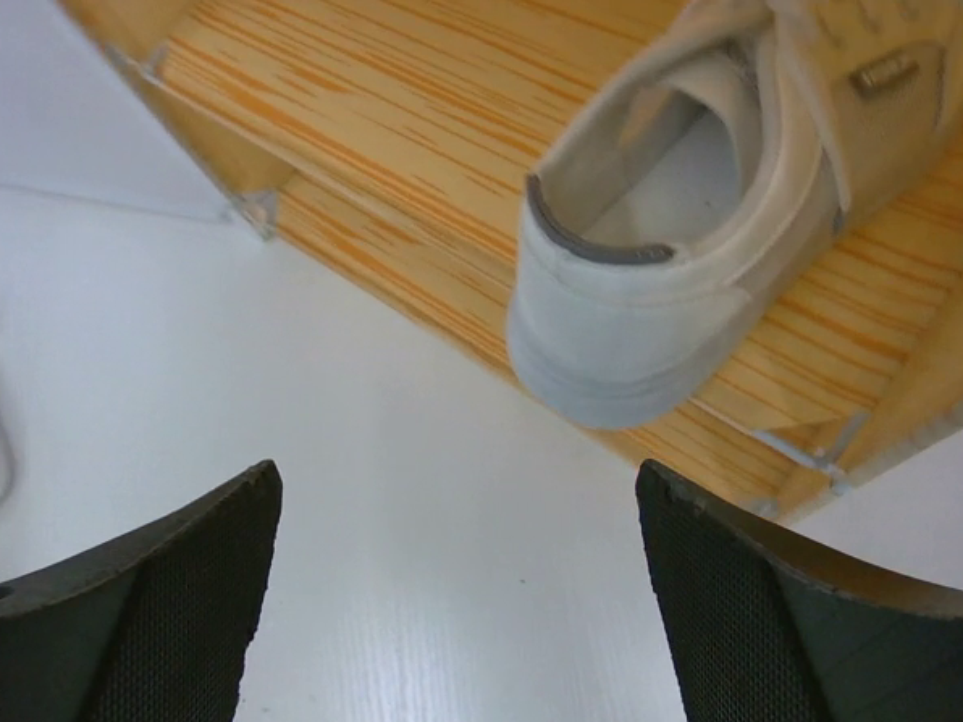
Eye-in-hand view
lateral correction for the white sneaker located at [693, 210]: right: 8 centimeters
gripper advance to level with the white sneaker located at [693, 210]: 10 centimeters
